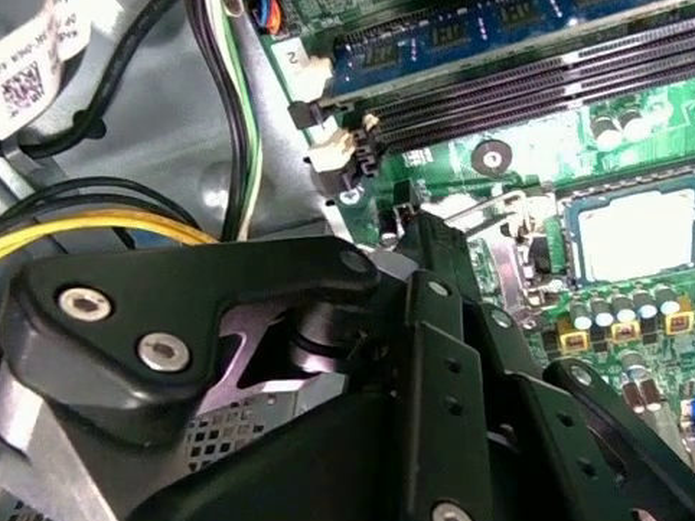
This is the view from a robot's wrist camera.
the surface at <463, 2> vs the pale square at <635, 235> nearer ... the surface at <463, 2>
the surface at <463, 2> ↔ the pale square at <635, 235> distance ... 9.1 centimetres
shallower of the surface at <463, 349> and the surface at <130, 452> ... the surface at <130, 452>
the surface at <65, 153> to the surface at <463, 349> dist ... 14.7 centimetres
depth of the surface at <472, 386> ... 9.0 centimetres
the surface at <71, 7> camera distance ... 8.0 centimetres
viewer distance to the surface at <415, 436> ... 7.4 centimetres
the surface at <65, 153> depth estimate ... 18.5 centimetres
